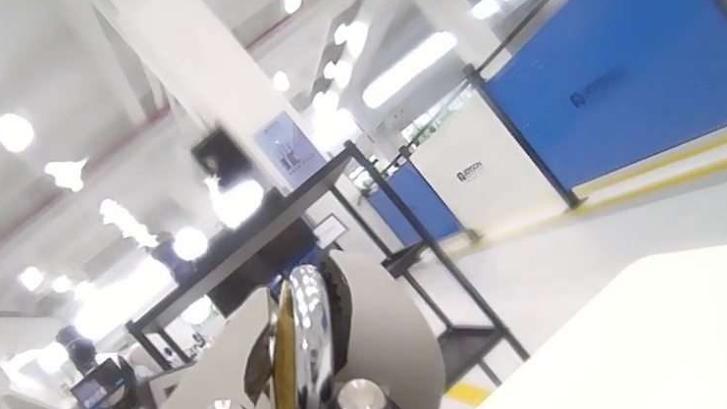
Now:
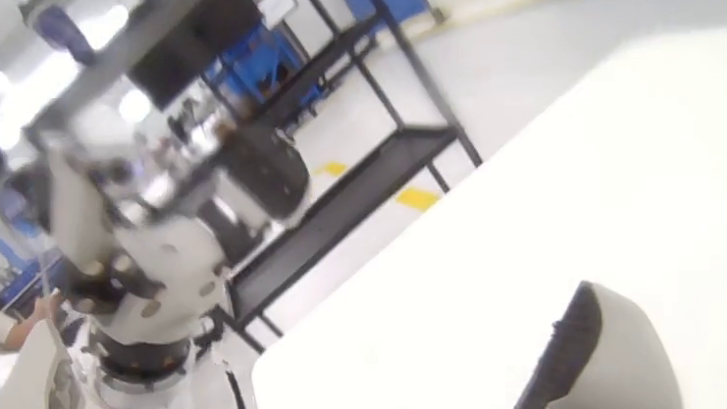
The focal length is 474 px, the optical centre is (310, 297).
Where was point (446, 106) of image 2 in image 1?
[490, 309]
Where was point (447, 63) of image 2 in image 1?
[486, 274]
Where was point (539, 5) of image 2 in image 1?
[562, 224]
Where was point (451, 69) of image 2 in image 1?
[490, 278]
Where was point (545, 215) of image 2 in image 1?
[595, 399]
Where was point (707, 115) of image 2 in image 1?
[714, 314]
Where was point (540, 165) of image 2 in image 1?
[583, 359]
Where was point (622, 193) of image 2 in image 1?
[656, 379]
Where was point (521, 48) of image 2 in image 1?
[549, 258]
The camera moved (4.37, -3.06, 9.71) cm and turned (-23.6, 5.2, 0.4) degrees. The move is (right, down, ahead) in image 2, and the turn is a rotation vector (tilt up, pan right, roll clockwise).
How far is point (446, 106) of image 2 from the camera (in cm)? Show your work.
In image 1: (490, 309)
Lens distortion: small
Without the rotation = (490, 309) rotated by (23.6, -5.2, -0.4) degrees = (453, 106)
Disparity in x = 453 − 446 = 7 px, too small to triangulate
Estimated depth ≈ 123.1 cm
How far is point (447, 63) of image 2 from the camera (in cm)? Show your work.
In image 1: (486, 274)
Lens distortion: small
Without the rotation = (486, 274) rotated by (23.6, -5.2, -0.4) degrees = (454, 65)
Disparity in x = 454 − 447 = 7 px, too small to triangulate
Estimated depth ≈ 328.8 cm
